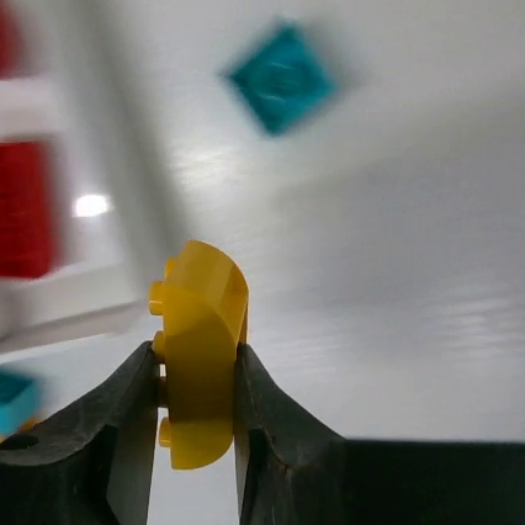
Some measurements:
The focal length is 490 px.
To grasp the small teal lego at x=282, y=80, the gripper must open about 3 centimeters.
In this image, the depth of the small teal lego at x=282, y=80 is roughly 17 centimeters.
